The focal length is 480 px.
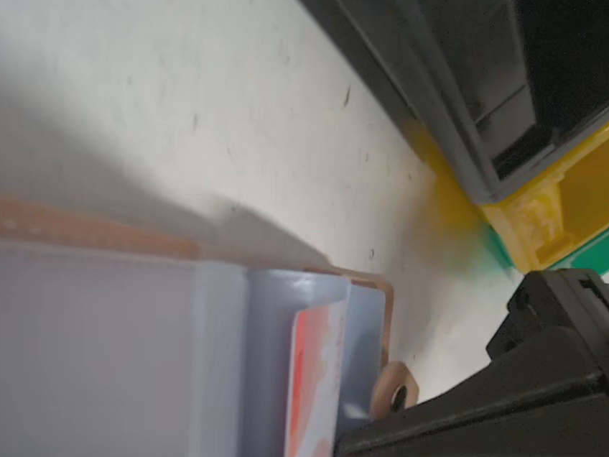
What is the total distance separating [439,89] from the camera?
4.47 inches

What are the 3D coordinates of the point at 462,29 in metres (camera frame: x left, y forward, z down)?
(-0.030, 0.105, -0.034)

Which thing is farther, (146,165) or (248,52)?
(248,52)

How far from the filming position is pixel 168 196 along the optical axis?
83mm

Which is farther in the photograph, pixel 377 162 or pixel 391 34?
pixel 377 162

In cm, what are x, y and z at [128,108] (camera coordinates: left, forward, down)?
(2.6, 7.6, -1.6)

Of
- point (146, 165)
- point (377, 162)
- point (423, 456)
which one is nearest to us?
point (146, 165)

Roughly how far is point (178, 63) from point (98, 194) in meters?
0.026

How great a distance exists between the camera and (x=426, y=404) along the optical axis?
13.9 centimetres

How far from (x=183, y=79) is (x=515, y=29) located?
0.073m

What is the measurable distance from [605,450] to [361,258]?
0.277ft

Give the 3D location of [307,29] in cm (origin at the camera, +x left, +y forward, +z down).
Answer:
(-0.1, 12.0, -4.0)

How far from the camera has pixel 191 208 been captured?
0.088 m

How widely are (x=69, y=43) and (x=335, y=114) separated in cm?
7.7

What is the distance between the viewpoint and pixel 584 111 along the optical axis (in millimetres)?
174

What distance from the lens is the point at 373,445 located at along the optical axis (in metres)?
0.134

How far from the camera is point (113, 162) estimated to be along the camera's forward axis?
7.4 centimetres

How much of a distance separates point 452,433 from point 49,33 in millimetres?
125

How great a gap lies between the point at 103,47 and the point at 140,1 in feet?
0.034

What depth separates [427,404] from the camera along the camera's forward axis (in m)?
0.138

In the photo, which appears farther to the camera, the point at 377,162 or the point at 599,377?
the point at 377,162

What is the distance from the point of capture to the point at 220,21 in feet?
0.310

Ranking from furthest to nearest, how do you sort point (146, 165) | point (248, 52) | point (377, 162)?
point (377, 162)
point (248, 52)
point (146, 165)
